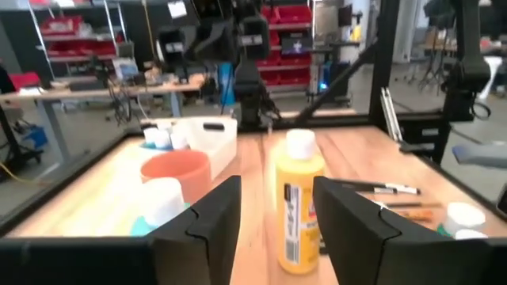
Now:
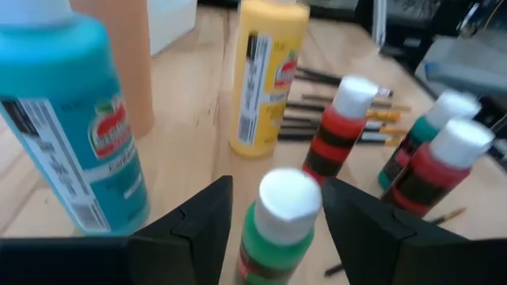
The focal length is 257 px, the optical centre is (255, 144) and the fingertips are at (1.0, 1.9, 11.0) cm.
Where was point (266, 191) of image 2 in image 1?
out of view
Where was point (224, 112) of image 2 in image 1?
[270, 232]
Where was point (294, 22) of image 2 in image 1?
[315, 173]
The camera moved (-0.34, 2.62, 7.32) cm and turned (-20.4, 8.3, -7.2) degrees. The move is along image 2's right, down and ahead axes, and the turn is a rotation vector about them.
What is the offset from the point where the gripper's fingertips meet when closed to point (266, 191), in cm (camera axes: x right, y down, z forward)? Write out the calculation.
Match in image 1: out of view, so can't triangulate
Depth ≈ 10.6 cm
Right of the camera = (x - centre x) * depth / focal length = (266 - 255) * 10.6 / 257 = 0.5 cm
Down from the camera = (y - centre y) * depth / focal length = (191 - 144) * 10.6 / 257 = 1.9 cm
From the fingertips = (right, down, depth) - fingertips = (0.5, 1.9, 10.6) - (1.0, 1.9, 11.0) = (-0.5, 0.0, -0.4) cm
Is that point where the fingertips would close? yes
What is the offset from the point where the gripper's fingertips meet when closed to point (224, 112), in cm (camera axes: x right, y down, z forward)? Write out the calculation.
Match in image 1: (270, 232)
Lens distortion: small
With the camera's turn undone = (270, 232) rotated by (20.4, -8.3, 7.2) degrees = (228, 136)
Parallax in y = 136 - 112 = 24 px
Pixels from centre = 136 - 144 = -8 px
Depth = (focal length * move down - pixels from centre * move ahead) / parallax = (257 * 2.62 - (-8) * 7.32) / 24 = (673.34 - (-58.56)) / 24 = 731.9 / 24 = 30.5 cm
Right of the camera = (x - centre x) * depth / focal length = (224 - 255) * 30.5 / 257 = -3.7 cm
Down from the camera = (y - centre y) * depth / focal length = (112 - 144) * 30.5 / 257 = -3.8 cm
From the fingertips = (right, down, depth) - fingertips = (-3.7, -3.8, 30.5) - (1.0, 1.9, 11.0) = (-4.7, -5.7, 19.5) cm
Is that point where the fingertips would close? no
